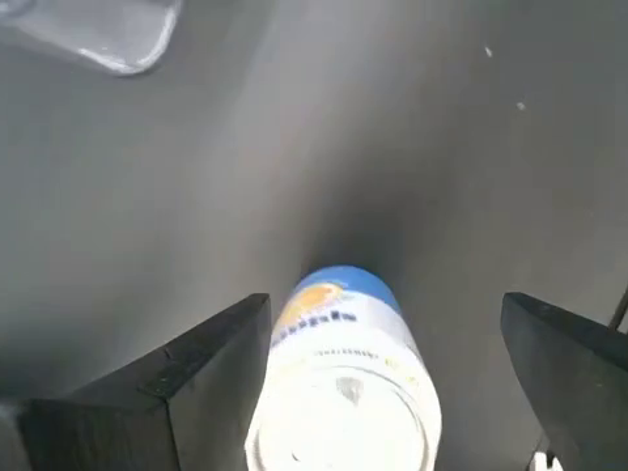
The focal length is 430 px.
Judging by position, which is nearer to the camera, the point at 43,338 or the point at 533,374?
the point at 533,374

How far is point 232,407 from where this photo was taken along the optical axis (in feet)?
0.30

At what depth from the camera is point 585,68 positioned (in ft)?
0.71

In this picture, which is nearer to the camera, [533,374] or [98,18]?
[533,374]

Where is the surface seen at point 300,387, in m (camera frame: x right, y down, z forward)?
(-0.004, 0.044, 0.122)

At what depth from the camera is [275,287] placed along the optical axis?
24.4 centimetres

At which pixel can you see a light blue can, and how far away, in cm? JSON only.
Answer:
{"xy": [342, 373], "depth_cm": 12.2}

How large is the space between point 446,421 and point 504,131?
0.17 meters

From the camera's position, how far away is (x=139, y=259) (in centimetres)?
24.6

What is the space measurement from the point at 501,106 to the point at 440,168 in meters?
0.05

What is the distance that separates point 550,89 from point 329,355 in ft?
0.63

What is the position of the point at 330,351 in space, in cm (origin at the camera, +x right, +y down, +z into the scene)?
(0.5, 3.5, 12.7)

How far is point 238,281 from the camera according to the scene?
24.5cm

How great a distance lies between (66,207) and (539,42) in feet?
0.90

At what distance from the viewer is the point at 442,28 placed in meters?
0.22

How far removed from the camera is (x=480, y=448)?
0.25 m

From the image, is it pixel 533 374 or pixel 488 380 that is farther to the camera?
pixel 488 380

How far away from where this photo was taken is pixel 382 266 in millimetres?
238
